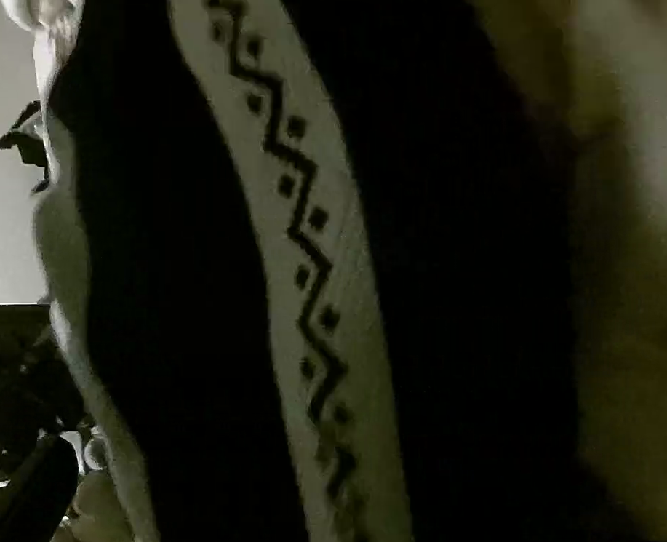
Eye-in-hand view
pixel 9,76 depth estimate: 1.34 meters
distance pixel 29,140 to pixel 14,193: 0.28 meters
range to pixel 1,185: 1.41 meters
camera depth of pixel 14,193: 1.45 meters
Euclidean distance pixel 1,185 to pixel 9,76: 0.47 meters
